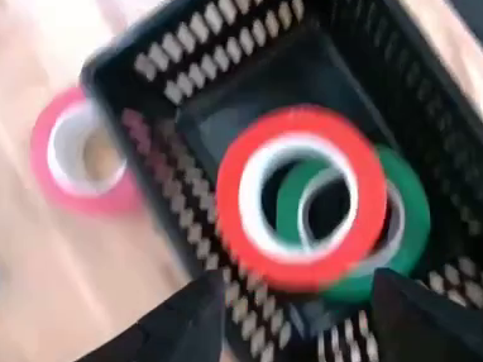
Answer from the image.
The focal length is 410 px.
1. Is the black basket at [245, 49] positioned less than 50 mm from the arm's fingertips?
No.
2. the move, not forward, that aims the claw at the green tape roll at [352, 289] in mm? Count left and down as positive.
-25, +31
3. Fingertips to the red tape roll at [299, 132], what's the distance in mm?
61
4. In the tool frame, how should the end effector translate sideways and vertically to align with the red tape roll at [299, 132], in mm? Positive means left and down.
-2, -31
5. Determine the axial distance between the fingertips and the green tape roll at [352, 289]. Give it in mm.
48
